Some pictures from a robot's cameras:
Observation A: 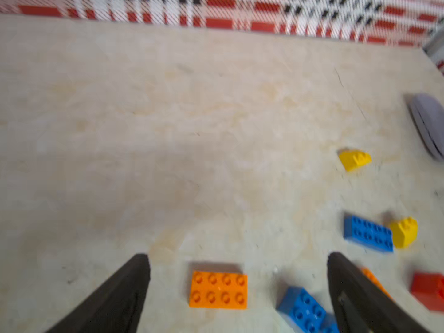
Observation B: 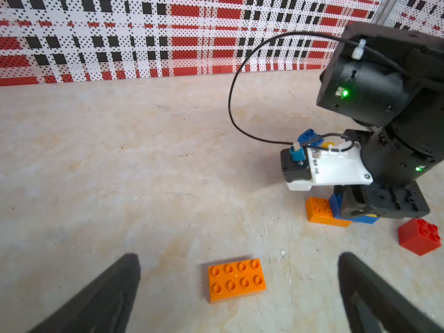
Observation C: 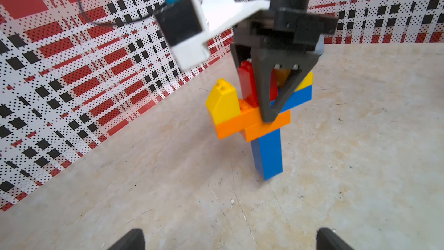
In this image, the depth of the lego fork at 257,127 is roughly 21.5 centimeters.
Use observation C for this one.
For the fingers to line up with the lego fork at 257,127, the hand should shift 3.5 centimeters to the right.
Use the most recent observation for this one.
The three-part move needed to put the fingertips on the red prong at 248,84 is 2.3 centimeters to the right, 4.5 centimeters up and 14.2 centimeters forward.
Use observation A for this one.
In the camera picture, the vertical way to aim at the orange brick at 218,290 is down.
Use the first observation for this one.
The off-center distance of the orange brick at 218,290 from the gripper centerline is 2.0 centimeters to the left.
